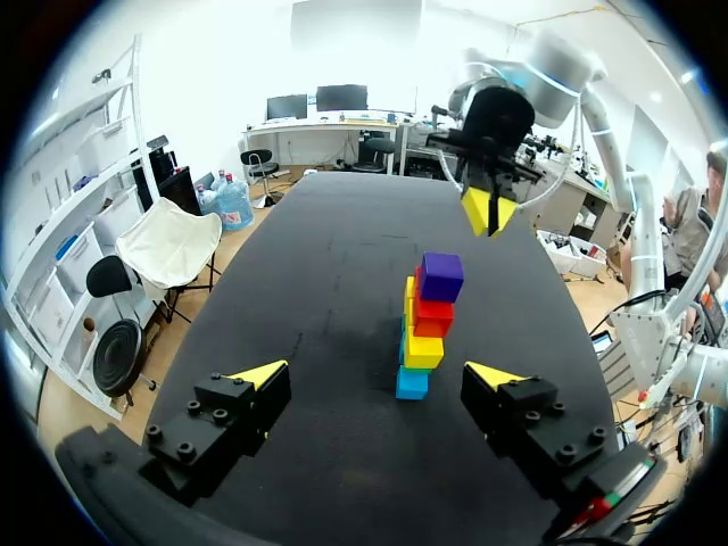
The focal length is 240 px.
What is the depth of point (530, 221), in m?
1.812
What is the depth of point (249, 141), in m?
2.382
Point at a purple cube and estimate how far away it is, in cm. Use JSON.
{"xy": [440, 279], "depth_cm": 18.5}
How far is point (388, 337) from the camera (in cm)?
31.0
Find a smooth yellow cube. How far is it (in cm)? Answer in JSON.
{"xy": [423, 352], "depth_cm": 19.6}
